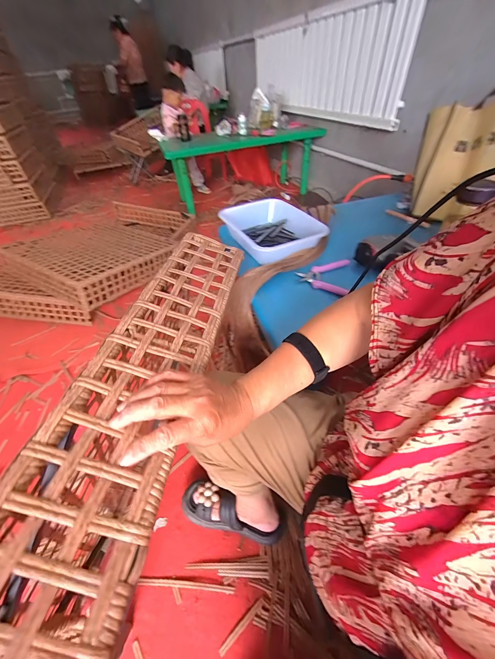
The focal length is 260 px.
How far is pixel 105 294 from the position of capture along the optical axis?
1.207m

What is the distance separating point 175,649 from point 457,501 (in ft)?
2.431

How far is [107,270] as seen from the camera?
1.209 meters

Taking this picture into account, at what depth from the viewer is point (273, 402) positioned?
343 mm

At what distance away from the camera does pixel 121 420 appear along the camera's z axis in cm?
26.9

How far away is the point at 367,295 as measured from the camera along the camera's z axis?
1.185 feet

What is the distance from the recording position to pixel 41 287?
124.1cm

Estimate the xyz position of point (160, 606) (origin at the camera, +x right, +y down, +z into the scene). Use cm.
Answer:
(-19.8, 63.5, 60.5)

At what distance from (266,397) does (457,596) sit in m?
0.220

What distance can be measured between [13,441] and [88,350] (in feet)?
1.352

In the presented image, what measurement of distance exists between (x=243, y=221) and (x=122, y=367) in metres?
0.672

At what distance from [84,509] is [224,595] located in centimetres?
61.1

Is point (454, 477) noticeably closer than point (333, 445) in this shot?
Yes

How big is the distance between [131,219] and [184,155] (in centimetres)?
70.3

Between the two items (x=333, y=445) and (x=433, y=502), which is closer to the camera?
(x=433, y=502)

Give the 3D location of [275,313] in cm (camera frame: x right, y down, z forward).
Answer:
(6.2, -3.5, 59.1)

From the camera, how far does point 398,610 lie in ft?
0.730

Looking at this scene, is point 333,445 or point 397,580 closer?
point 397,580

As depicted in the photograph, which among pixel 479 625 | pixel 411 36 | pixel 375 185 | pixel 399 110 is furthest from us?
pixel 399 110

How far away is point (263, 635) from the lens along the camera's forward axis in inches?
22.23

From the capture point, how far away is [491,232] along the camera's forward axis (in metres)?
0.179

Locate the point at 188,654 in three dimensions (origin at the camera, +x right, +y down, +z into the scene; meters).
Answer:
(-0.125, 0.684, 0.558)

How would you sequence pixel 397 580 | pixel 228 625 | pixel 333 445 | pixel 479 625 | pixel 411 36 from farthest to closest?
pixel 411 36, pixel 228 625, pixel 333 445, pixel 397 580, pixel 479 625
